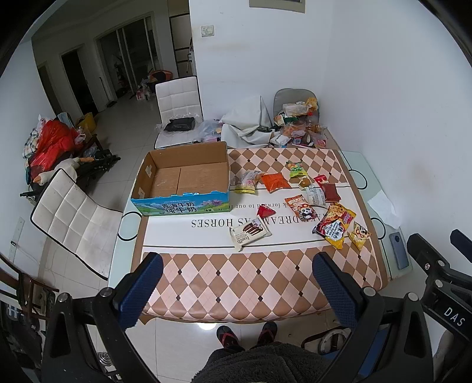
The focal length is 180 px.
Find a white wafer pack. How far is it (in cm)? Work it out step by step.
Location: (249, 233)
Edge pixels: (232, 241), (265, 224)
Size in the image = sqrt((265 - 232)^2 + (241 - 224)^2) = 37 px
Physical size ≈ 11.3 cm
Depth = focal length * physical size / size in the image = 180 * 11.3 / 37 = 55.0 cm
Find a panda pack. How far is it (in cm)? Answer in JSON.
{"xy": [301, 208], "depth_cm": 59.5}
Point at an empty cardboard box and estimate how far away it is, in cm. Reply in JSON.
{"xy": [183, 177], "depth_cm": 71.0}
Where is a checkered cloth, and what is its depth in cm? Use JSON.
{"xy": [236, 277], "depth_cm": 49.1}
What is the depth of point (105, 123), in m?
2.645
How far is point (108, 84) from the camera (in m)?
2.936
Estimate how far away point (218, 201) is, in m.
0.564
